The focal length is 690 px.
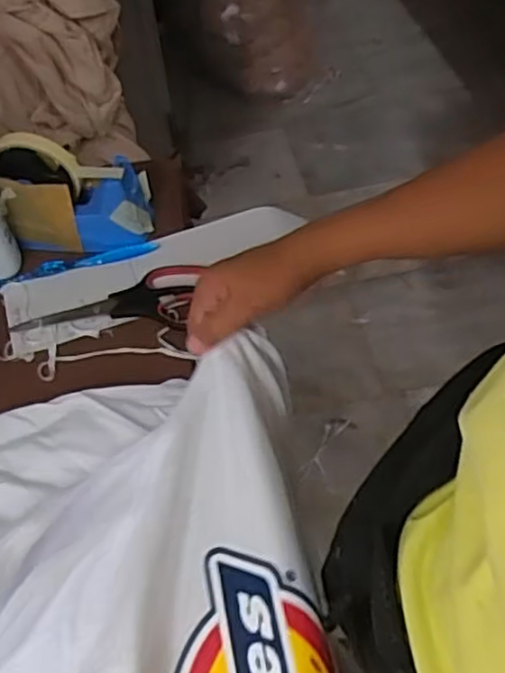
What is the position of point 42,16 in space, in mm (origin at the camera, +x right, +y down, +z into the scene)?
(-217, -332, 675)

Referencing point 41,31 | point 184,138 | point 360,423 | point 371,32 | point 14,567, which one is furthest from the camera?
point 371,32

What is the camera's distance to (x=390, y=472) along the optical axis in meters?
0.433

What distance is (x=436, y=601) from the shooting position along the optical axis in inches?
13.56

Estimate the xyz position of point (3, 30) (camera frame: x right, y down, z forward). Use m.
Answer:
(-0.252, -0.311, 0.657)

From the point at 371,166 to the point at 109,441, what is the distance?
144.0 centimetres

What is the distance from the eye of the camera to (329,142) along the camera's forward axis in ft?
5.964

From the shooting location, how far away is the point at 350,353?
58.18 inches

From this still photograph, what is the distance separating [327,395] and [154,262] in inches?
34.71

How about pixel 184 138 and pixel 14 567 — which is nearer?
pixel 14 567

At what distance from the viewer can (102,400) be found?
1.707 feet

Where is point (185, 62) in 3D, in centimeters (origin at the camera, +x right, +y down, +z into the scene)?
(-18.0, -73.1, 177.7)

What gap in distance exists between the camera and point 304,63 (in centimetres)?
183.8

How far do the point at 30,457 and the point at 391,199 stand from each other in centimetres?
31.8

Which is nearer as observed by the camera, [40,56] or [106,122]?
[40,56]

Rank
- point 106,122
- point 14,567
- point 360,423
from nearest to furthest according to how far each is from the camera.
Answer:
point 14,567 < point 106,122 < point 360,423

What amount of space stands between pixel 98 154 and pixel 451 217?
46.9 centimetres

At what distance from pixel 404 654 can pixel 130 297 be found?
35.1cm

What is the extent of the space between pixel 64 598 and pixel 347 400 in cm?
105.9

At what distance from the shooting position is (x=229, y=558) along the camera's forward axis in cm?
43.5

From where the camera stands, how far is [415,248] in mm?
479

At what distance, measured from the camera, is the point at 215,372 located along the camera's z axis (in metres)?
0.493

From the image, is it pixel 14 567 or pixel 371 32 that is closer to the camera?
pixel 14 567
